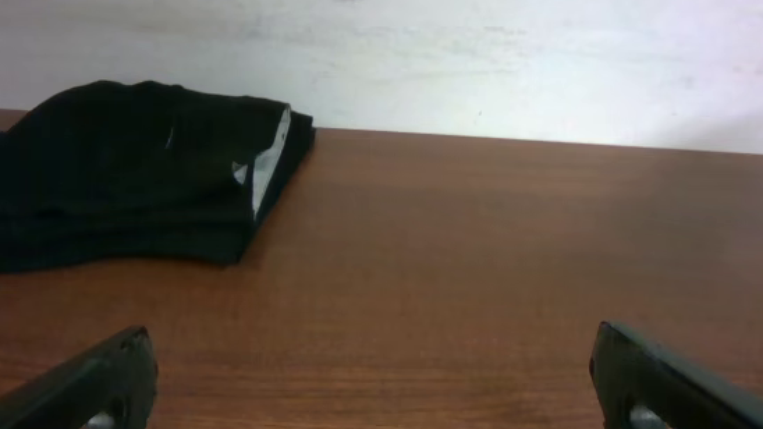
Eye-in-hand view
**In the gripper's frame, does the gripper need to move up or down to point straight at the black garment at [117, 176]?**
Go down.

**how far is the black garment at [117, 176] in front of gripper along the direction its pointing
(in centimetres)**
Still 28.2 cm.

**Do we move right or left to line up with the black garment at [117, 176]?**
That's left.

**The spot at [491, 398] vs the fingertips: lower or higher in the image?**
In the image, the spot at [491, 398] appears lower than the fingertips.

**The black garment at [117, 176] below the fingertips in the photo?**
No.

